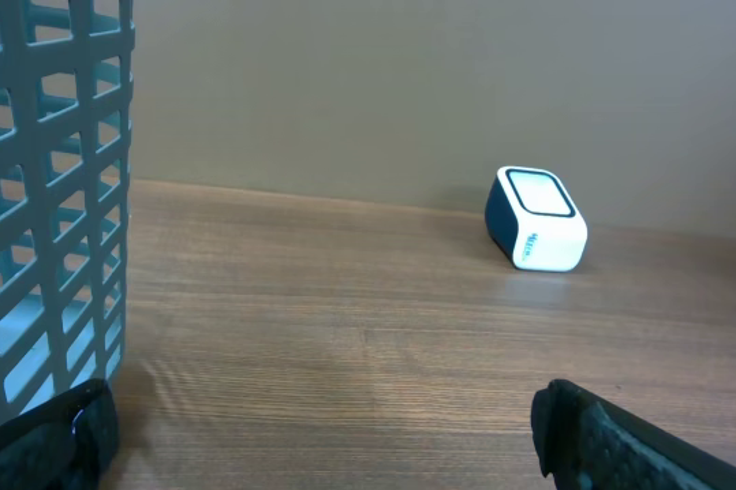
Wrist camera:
- TCP advance needed to reach the basket @ (12, 93) (inches): 2.2
- the basket @ (12, 93) L/R of the jaws: left
- up-down alignment to the basket @ (12, 93), tool frame (inches; use signs: + is up): 2.2
